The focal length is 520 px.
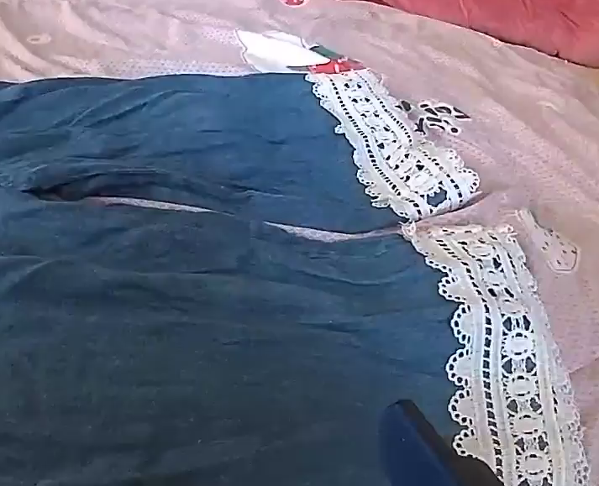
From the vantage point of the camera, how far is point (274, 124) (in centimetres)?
38.9

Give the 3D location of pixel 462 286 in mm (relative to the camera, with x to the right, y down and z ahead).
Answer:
(79, 20, 238)

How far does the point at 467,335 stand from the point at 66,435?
0.569ft

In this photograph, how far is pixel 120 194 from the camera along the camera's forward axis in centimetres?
27.4

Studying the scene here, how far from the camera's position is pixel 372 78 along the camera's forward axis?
1.477 feet

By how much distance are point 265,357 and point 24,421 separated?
0.100m

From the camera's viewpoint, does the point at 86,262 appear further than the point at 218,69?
No

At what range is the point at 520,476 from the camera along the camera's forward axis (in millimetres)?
183

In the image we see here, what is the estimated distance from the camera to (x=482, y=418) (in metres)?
0.207

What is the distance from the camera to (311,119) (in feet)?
1.321

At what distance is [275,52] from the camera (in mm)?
507

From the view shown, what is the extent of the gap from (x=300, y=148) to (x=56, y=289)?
0.709 feet

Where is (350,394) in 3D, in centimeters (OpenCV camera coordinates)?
(2.2, 6.0, 20.2)

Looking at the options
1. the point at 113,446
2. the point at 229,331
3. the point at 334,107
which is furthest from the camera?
the point at 334,107

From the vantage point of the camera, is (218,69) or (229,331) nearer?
(229,331)

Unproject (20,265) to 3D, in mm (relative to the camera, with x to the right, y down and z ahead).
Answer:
(-128, 10, 213)

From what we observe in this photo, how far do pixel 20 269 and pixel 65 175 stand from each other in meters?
0.070

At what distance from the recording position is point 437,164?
0.338 m

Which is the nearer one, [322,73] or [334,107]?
[334,107]

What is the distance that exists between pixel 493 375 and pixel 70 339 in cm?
18.7

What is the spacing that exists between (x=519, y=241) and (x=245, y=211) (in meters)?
0.172

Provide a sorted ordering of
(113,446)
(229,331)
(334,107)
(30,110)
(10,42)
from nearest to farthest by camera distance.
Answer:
(113,446) < (229,331) < (30,110) < (334,107) < (10,42)

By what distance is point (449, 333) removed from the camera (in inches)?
8.79
